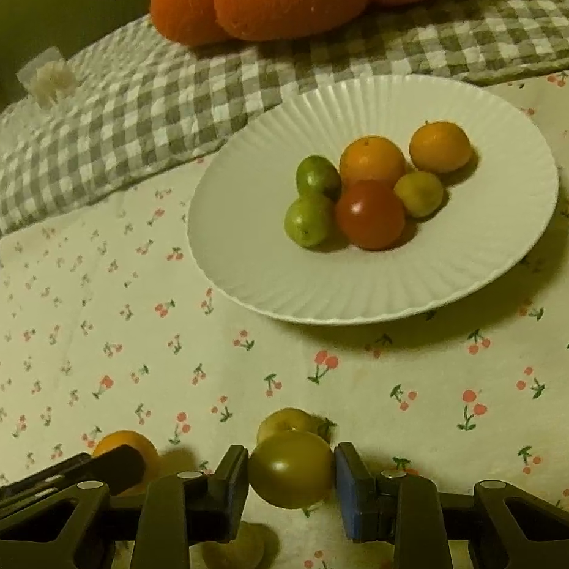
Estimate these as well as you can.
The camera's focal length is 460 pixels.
how wide the green fruit @ (310,213) is? Answer in inches. Tell me briefly.
Looks like 1.0 inches.

